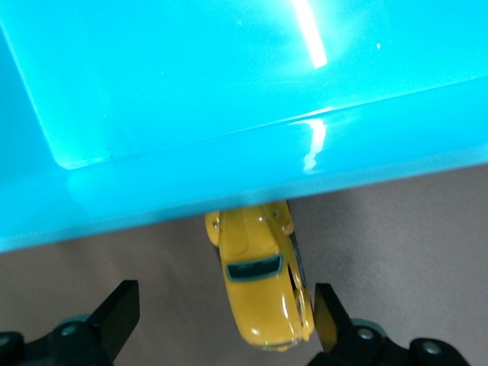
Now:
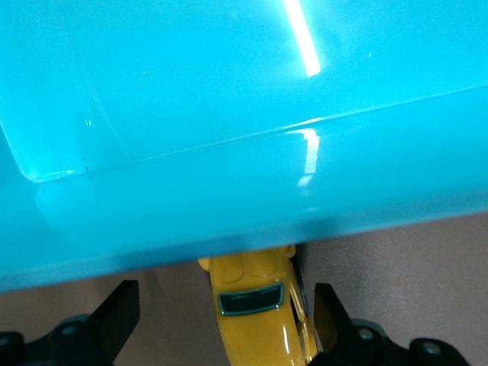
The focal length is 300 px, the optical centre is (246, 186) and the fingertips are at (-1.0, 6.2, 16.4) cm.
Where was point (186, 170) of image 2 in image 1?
[199, 158]
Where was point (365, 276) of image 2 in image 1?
[356, 252]
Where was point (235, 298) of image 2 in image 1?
[241, 268]
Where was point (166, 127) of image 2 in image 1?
[180, 121]
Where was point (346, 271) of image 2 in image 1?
[339, 248]
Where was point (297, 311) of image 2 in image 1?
[294, 279]
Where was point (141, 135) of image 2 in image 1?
[158, 129]
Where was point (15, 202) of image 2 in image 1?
[50, 187]
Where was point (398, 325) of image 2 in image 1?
[385, 296]
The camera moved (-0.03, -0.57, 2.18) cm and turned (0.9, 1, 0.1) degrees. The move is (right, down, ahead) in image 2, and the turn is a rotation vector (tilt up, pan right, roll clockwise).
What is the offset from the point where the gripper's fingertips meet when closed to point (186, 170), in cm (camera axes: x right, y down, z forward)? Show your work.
Match in image 1: (199, 158)
Lens distortion: small
Corrected for the turn = (199, 158) rotated by (-0.9, -1, -0.1) degrees = (194, 163)
Disparity in x = 194 - 186 = 8 px, too small to triangulate
Depth ≈ 14.8 cm
Right of the camera = (x - centre x) × depth / focal length = (186 - 246) × 14.8 / 300 = -3.0 cm
Down from the camera = (y - centre y) × depth / focal length = (170 - 186) × 14.8 / 300 = -0.8 cm
Offset = (right, down, depth) - fingertips = (-3.0, -0.8, 14.8) - (-1.0, 6.2, 16.4) = (-2.0, -7.0, -1.6) cm
Would the fingertips close on that exact spot? no
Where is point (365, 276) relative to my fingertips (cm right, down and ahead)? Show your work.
Match in image 1: (356, 252)
Lens distortion: small
Corrected for the turn = (356, 252) rotated by (-0.9, -1, -0.1) degrees = (351, 256)
Disparity in y = 256 - 276 = -20 px
Pixels from centre = 256 - 186 = 70 px
Depth = (focal length × move down - pixels from centre × move ahead) / disparity = (300 × (-0.57) - 70 × 2.18) / (-20) = (-171 - 152.6) / (-20) = -323.6 / (-20) = 16.2 cm
Right of the camera = (x - centre x) × depth / focal length = (365 - 246) × 16.2 / 300 = 6.4 cm
Down from the camera = (y - centre y) × depth / focal length = (276 - 186) × 16.2 / 300 = 4.9 cm
Offset = (right, down, depth) - fingertips = (6.4, 4.9, 16.2) - (-1.0, 6.2, 16.4) = (7.4, -1.3, -0.2) cm
Would the fingertips close on that exact spot? no
